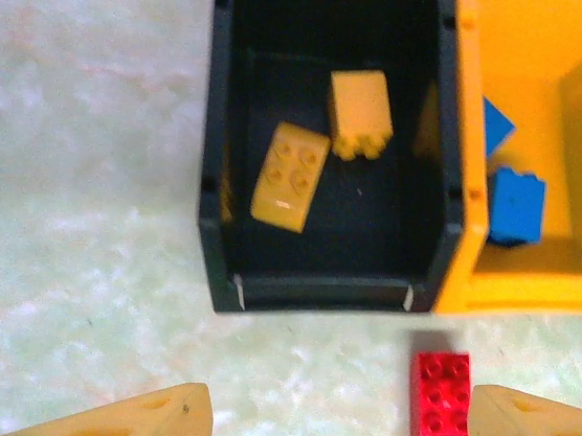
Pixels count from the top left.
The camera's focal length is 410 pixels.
Please estimate the fingertips' distance from the red Lego brick near (441,373). Roughly is fine. Write numbers in words. -> sixteen centimetres
How should I move — left/right, up/down — so the gripper aims at the orange bin near (568,67)? Roughly is fine. Write numbers in words. -> fifteen centimetres right and five centimetres up
Estimate the straight-line distance from the gripper tips to the yellow brick near (296,156). Roughly is fine. Write numbers in words. -> seventeen centimetres
Is the black bin near (373,250) inside 20 centimetres of the manipulator's finger tips? (Y/N) -> Y
